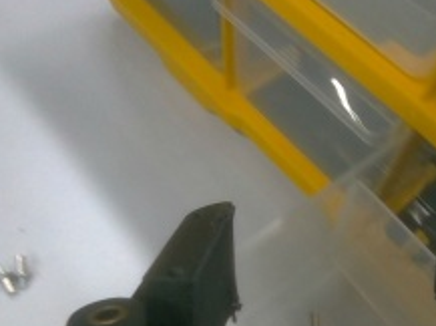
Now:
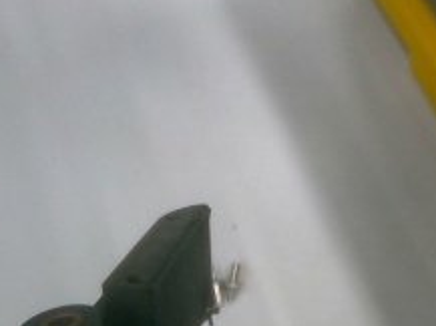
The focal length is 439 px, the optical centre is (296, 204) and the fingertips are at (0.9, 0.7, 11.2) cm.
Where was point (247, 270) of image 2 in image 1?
[36, 260]
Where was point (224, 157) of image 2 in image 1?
[5, 177]
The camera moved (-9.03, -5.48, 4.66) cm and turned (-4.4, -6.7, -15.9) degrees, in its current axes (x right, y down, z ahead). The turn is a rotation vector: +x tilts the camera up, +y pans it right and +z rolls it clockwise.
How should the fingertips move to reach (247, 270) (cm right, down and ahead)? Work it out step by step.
In image 1: (36, 260)
Lens distortion: small
With the camera's turn undone = (36, 260) rotated by (4.4, 6.7, 15.9) degrees = (100, 162)
Parallax in x = 100 - 247 = -147 px
Pixels from centre = 100 - 296 = -196 px
Depth = (focal length * move right - pixels from centre * move ahead) / parallax = (439 * (-9.03) - (-196) * 4.66) / (-147) = (-3964.17 - (-913.36)) / (-147) = -3050.81 / (-147) = 20.8 cm
Right of the camera = (x - centre x) * depth / focal length = (247 - 296) * 20.8 / 439 = -2.3 cm
Down from the camera = (y - centre y) * depth / focal length = (270 - 204) * 20.8 / 439 = 3.1 cm
Offset = (right, down, depth) - fingertips = (-2.3, 3.1, 20.8) - (0.9, 0.7, 11.2) = (-3.2, 2.4, 9.6) cm
Would closing now pinch that exact spot? no
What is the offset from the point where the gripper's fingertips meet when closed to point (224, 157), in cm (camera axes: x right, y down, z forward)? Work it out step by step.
In image 1: (5, 177)
Lens distortion: small
With the camera's turn undone = (5, 177) rotated by (4.4, 6.7, 15.9) degrees = (92, 78)
Parallax in x = 92 - 224 = -132 px
Pixels from centre = 92 - 296 = -204 px
Depth = (focal length * move right - pixels from centre * move ahead) / parallax = (439 * (-9.03) - (-204) * 4.66) / (-132) = (-3964.17 - (-950.64)) / (-132) = -3013.53 / (-132) = 22.8 cm
Right of the camera = (x - centre x) * depth / focal length = (224 - 296) * 22.8 / 439 = -3.7 cm
Down from the camera = (y - centre y) * depth / focal length = (157 - 204) * 22.8 / 439 = -2.4 cm
Offset = (right, down, depth) - fingertips = (-3.7, -2.4, 22.8) - (0.9, 0.7, 11.2) = (-4.6, -3.1, 11.6) cm
Would closing now pinch that exact spot? no
